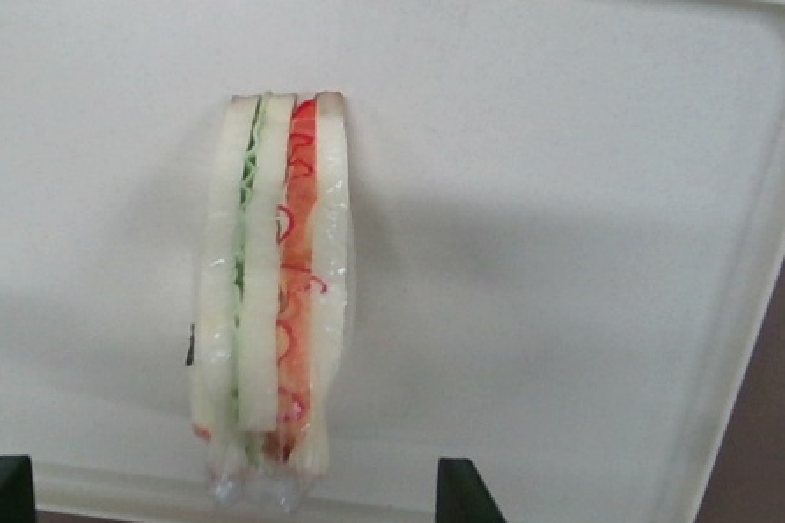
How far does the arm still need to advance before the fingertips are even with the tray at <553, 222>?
12.9 cm
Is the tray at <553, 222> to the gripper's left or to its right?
right
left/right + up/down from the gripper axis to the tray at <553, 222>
12.2 cm to the right, 4.2 cm up
